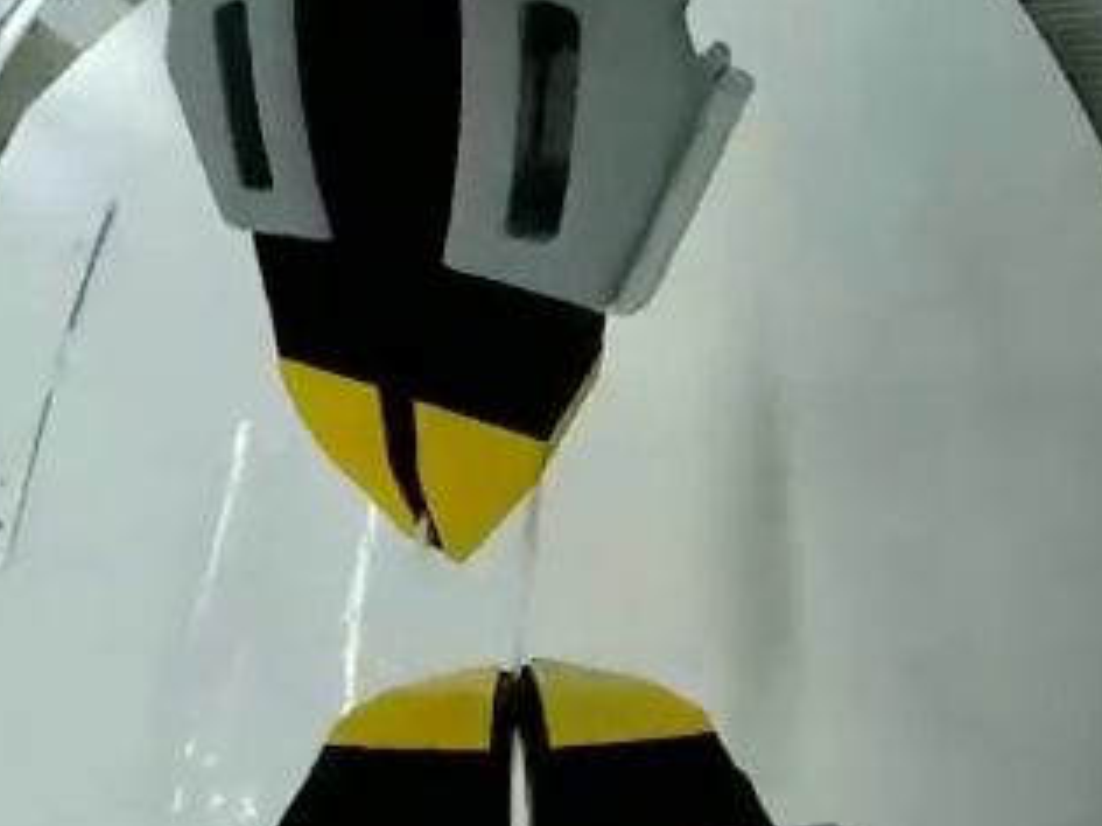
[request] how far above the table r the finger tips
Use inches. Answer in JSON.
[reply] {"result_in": 3.1}
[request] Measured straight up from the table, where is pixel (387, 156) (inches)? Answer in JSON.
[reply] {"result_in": 5.2}
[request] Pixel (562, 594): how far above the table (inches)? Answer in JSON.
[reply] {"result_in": 0.0}
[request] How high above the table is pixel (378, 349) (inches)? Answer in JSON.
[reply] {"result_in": 4.6}
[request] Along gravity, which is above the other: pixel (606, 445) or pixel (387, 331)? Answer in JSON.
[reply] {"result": "pixel (387, 331)"}
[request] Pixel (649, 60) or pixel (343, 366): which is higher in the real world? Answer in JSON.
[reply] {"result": "pixel (649, 60)"}
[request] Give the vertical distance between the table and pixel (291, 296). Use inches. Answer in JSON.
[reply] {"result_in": 5.0}
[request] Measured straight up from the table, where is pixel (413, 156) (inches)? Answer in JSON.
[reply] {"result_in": 5.2}
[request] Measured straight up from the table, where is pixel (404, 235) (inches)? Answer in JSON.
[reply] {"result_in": 5.0}
